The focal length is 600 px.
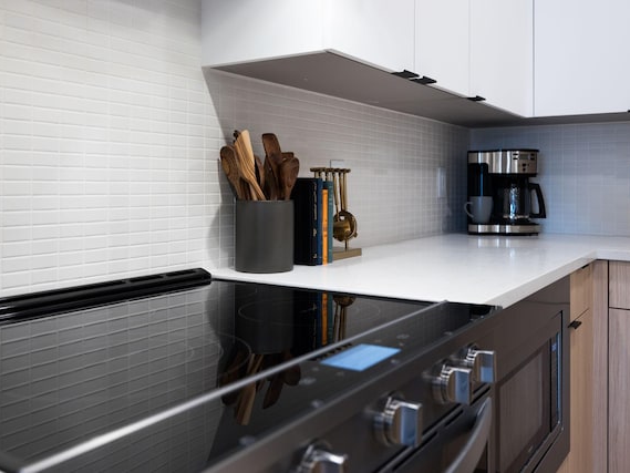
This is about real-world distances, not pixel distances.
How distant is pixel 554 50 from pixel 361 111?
2.81ft

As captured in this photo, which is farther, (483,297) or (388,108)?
(388,108)

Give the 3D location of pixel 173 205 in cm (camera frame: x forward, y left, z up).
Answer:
(131, 31, 7)

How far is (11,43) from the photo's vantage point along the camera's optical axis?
1004 millimetres

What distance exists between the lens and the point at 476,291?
1.16m

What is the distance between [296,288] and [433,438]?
0.46 meters

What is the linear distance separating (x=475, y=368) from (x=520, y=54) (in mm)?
1657

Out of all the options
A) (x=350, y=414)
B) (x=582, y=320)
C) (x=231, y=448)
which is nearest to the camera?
(x=231, y=448)

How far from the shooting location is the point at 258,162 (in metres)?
1.38

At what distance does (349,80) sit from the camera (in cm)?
153

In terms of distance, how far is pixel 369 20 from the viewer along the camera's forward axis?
4.23 feet

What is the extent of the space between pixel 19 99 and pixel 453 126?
1.98m

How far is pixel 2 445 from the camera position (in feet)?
1.66

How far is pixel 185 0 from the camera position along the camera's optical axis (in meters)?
1.33

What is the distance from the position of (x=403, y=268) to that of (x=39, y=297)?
32.6 inches

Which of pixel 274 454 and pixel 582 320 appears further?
pixel 582 320

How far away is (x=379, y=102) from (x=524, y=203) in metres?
0.89

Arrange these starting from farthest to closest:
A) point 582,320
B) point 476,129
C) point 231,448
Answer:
point 476,129, point 582,320, point 231,448

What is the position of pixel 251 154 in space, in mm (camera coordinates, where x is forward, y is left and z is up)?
(1328, 139, 181)

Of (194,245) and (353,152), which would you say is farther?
(353,152)

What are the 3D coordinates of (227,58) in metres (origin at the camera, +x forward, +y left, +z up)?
(1.32, 0.19, 0.39)

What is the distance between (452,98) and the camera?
1.85 meters

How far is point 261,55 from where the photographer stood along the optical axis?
1274 millimetres
